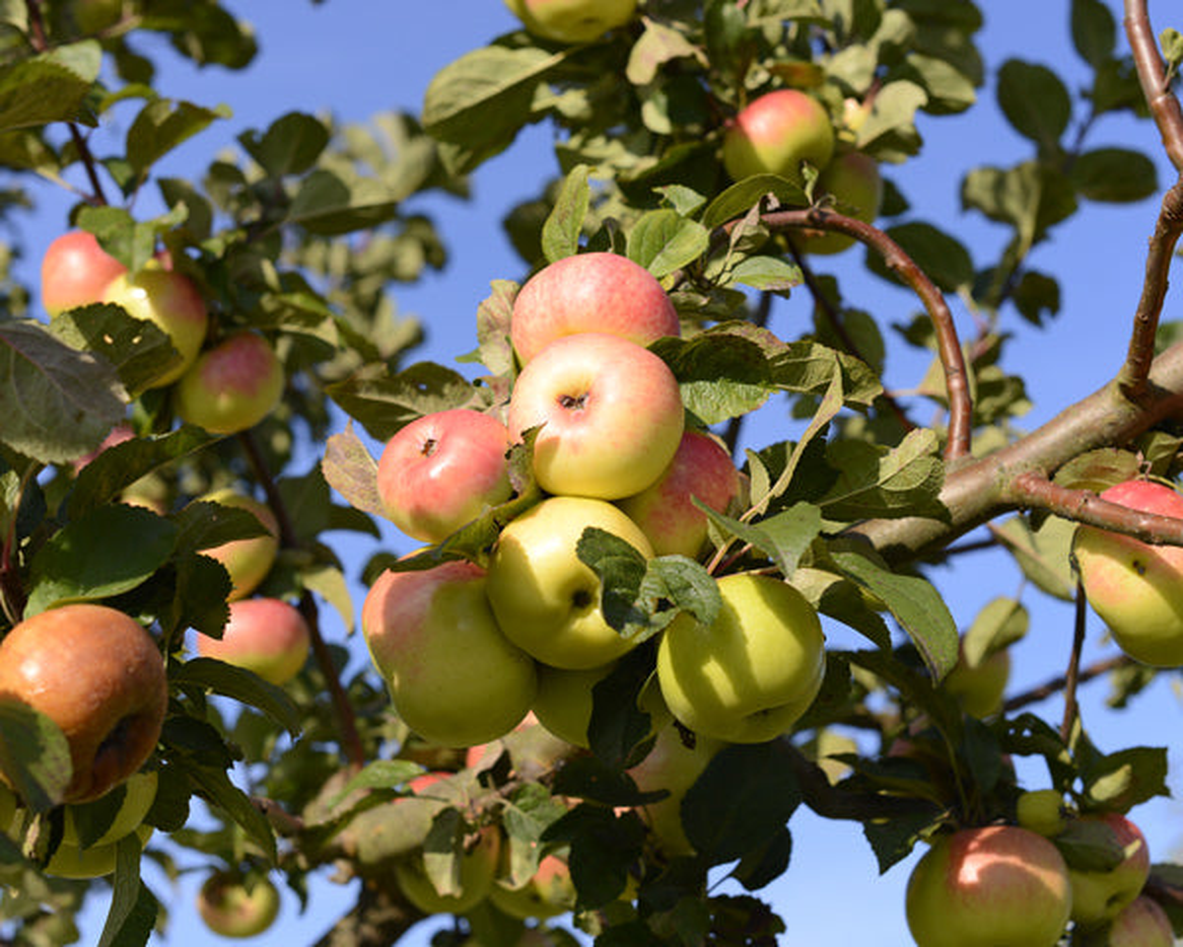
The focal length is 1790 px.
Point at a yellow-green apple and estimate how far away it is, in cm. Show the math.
Location: (446, 655)
Edge pixels: (389, 571), (499, 736)
Size in the image = √((499 − 389)² + (736 − 571)²) = 198 px
Physical size ≈ 7.3 cm
Distance = focal length × physical size / size in the image = 1790 × 7.3 / 198 = 66.0 cm
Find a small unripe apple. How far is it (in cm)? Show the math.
Location: (231, 385)
Edge pixels: (182, 419), (275, 352)
Size in the image = √((275 − 182)² + (419 − 352)²) = 115 px
Physical size ≈ 6.5 cm
Distance = focal length × physical size / size in the image = 1790 × 6.5 / 115 = 101.2 cm
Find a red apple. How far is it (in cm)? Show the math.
Location: (598, 415)
Edge pixels: (523, 369), (669, 462)
Size in the image = √((669 − 523)² + (462 − 369)²) = 173 px
Physical size ≈ 6.3 cm
Distance = focal length × physical size / size in the image = 1790 × 6.3 / 173 = 65.2 cm
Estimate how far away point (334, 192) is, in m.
1.11
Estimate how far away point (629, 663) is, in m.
0.67
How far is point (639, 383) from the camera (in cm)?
64.5
